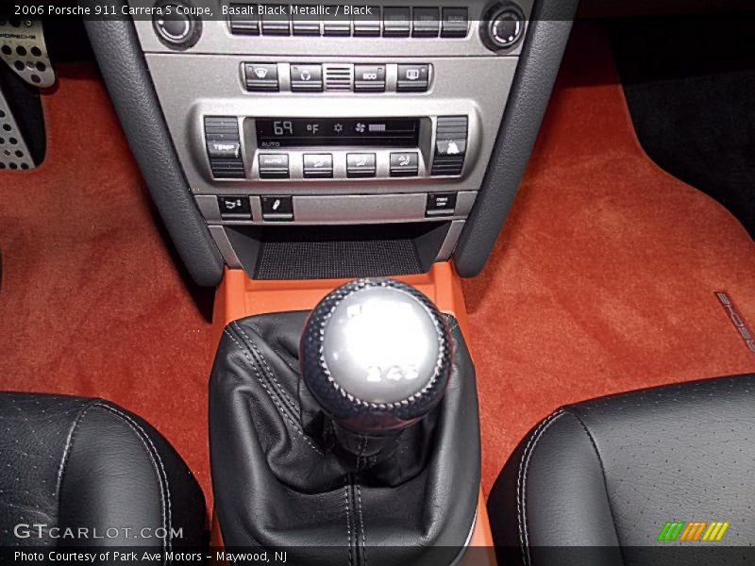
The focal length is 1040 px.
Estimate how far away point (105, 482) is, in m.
0.57
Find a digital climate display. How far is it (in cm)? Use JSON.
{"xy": [337, 133], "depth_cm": 64.3}
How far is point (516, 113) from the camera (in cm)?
63.9
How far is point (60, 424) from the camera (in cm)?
59.7
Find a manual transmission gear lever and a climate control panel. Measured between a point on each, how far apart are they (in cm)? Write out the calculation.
Manual transmission gear lever: pixel (376, 358), depth ≈ 43.1 cm
Climate control panel: pixel (335, 147), depth ≈ 65.1 cm
Offset across the image ≈ 11.9 cm
Depth offset = 65.1 - 43.1 = 22.0 cm
Total distance = √(offset across the image² + depth offset²) = √(11.9² + 22.0²) = 25.0 cm
